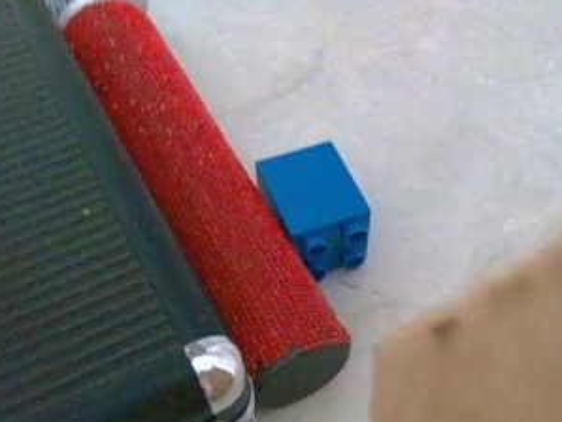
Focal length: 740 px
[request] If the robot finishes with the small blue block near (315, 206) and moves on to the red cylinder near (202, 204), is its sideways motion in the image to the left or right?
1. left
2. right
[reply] 1
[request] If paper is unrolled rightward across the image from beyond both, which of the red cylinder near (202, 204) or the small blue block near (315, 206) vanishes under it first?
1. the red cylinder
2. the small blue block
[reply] 1
